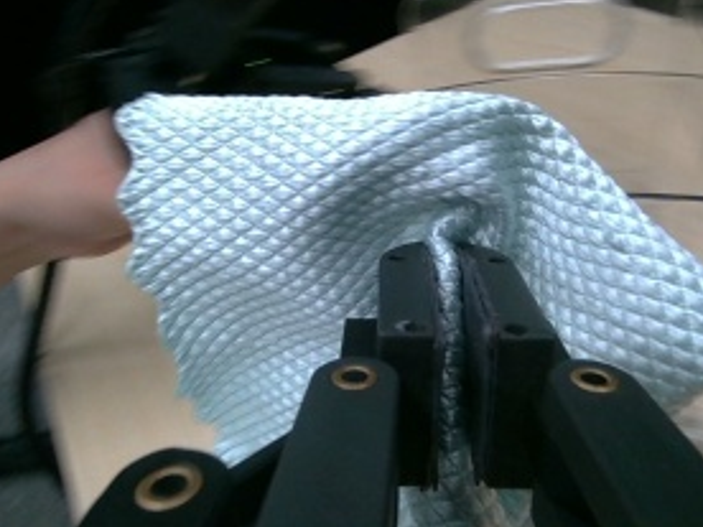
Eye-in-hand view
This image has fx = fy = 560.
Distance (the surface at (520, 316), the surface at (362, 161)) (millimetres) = 38
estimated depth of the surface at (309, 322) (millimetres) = 114
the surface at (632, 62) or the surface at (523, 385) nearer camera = surface at (523, 385)
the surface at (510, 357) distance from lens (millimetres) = 72
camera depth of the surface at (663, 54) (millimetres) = 463
